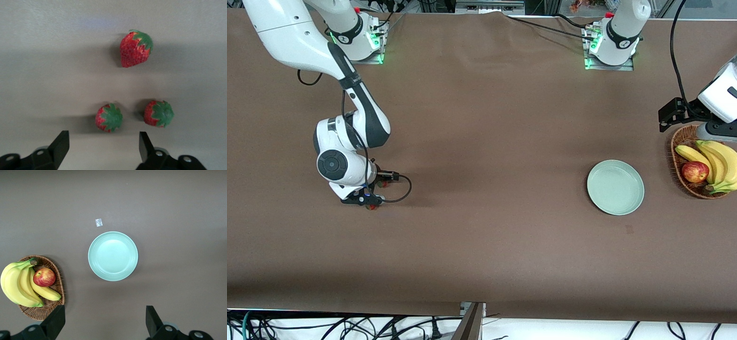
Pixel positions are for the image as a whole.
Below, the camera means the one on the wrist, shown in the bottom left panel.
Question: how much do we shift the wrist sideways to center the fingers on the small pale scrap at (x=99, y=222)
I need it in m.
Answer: Left by 0.051 m.

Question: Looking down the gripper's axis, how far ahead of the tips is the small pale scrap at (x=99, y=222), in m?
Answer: 0.407 m.

